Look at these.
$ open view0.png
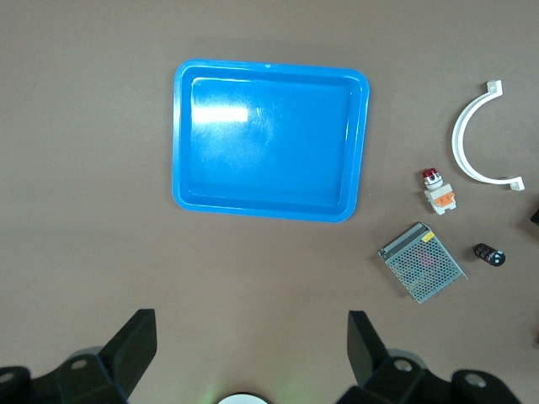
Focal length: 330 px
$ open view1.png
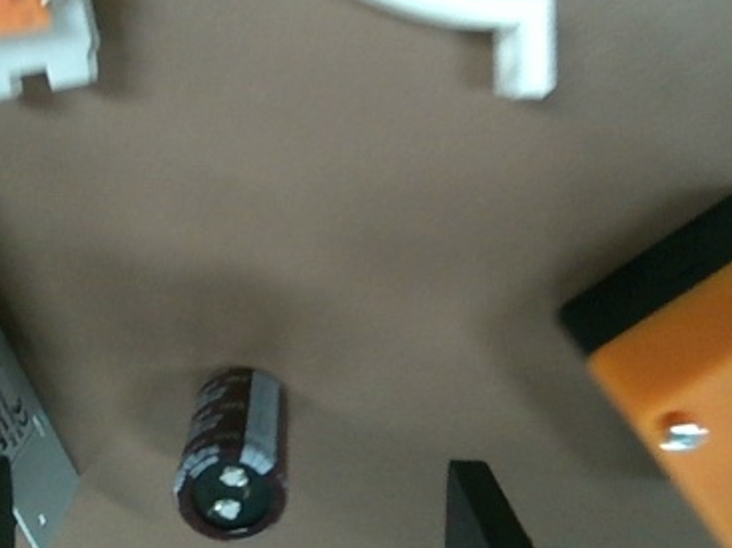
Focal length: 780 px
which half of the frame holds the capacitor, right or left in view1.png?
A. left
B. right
A. left
